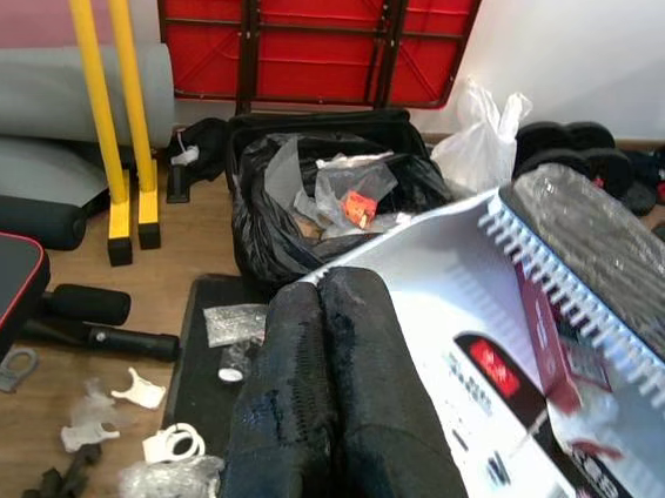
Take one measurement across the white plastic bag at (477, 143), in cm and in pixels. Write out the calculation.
Physical size ≈ 27.0 cm
Edge pixels: (465, 187), (492, 96)
Size in pixels = √((492 − 465)² + (187 − 96)²) = 95 px
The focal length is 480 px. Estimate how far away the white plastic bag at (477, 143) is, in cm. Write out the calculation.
Distance from the camera = focal length × physical size / size in pixels = 480 × 27.0 / 95 = 136.4 cm
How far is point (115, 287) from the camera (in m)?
1.090
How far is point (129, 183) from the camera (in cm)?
130.1
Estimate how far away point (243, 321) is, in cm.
100.7
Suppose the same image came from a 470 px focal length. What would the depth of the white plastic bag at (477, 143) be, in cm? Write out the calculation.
Distance from the camera = focal length × physical size / size in pixels = 470 × 27.0 / 95 = 133.6 cm
